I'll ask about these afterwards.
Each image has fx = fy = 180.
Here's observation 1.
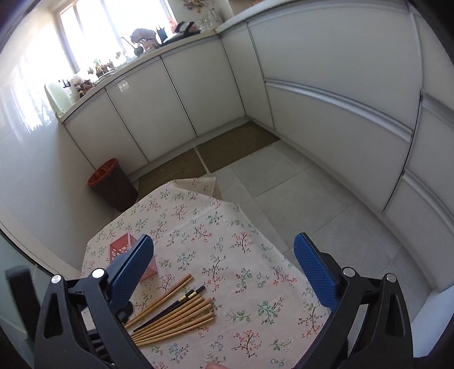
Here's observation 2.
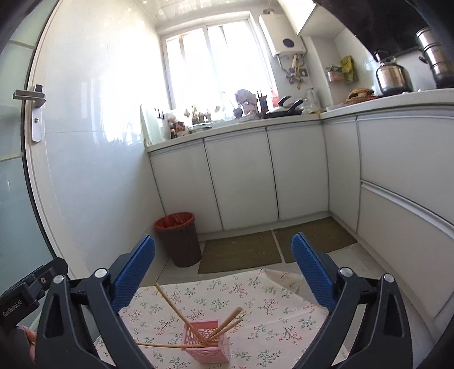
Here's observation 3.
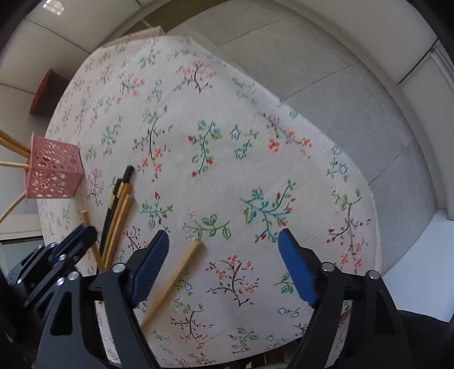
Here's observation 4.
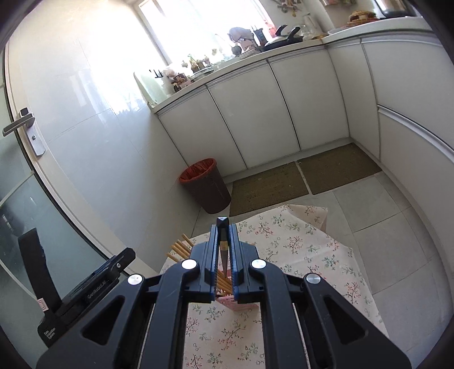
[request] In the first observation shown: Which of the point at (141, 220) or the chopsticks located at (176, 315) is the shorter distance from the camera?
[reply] the chopsticks located at (176, 315)
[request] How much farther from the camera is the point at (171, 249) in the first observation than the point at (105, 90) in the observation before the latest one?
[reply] 19.5 cm
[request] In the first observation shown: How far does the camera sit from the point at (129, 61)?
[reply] 111.5 cm
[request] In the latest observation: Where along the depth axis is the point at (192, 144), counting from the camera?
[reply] 117.7 cm
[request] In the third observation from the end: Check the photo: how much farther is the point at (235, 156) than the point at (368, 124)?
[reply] 55.3 cm
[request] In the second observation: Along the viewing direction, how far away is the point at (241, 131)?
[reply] 104.1 cm
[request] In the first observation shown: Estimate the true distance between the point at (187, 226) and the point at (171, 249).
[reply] 7.8 cm
